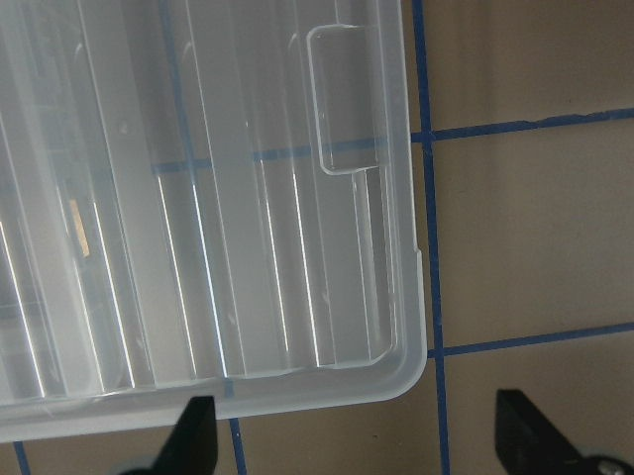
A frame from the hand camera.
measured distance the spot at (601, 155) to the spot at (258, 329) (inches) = 15.9
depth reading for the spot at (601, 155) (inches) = 18.8
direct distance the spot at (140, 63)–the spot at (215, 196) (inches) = 5.6
